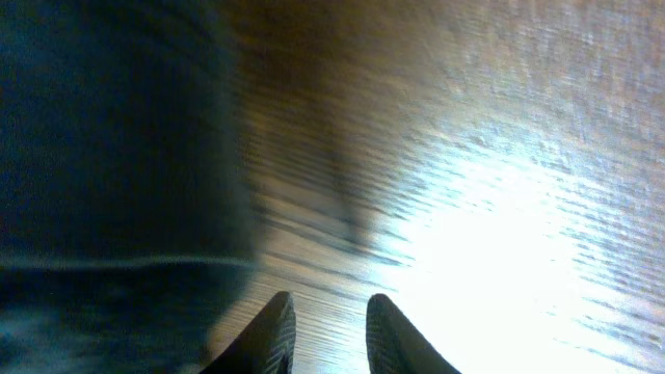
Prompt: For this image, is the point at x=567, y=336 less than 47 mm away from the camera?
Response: Nope

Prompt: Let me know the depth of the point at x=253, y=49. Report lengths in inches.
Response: About 3.3 in from the camera.

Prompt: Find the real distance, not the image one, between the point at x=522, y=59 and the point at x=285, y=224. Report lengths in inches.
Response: About 3.0 in.

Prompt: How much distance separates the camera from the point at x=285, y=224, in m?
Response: Roughly 0.107 m from the viewpoint.

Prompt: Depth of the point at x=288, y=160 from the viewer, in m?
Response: The point at x=288, y=160 sits about 0.096 m away.

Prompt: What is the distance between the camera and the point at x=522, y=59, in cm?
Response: Looks like 7.7 cm.

